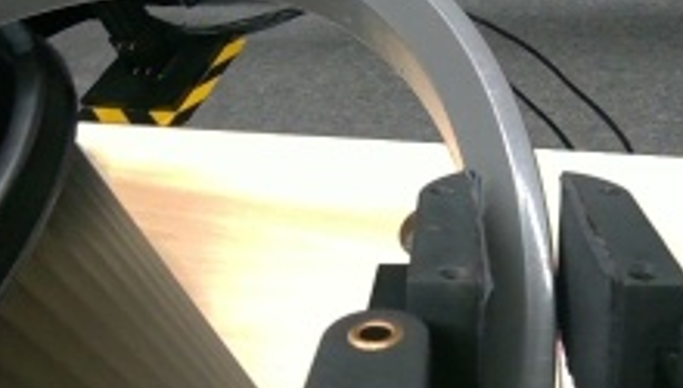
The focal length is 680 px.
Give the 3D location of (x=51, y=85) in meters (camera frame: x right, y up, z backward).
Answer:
(-0.085, 0.033, -0.219)

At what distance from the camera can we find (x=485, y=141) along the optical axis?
0.109 m

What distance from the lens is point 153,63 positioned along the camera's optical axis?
1871 millimetres

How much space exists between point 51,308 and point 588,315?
0.600ft

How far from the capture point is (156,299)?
285 mm

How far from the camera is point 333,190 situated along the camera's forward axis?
1.748 ft

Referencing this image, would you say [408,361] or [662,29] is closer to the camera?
[408,361]

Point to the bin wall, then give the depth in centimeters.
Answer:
[38,324], 21.6 centimeters

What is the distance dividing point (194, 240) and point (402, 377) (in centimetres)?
49.3

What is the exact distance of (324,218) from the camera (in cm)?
51.6

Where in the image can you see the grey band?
(510, 231)

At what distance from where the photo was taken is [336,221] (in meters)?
0.510

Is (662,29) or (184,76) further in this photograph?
(184,76)

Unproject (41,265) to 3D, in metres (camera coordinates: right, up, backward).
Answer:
(-0.086, -0.021, -0.215)

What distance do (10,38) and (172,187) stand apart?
0.355 meters

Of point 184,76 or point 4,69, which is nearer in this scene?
point 4,69

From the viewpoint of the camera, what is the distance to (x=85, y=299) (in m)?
0.237

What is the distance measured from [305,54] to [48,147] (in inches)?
63.37

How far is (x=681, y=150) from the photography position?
1.213 meters
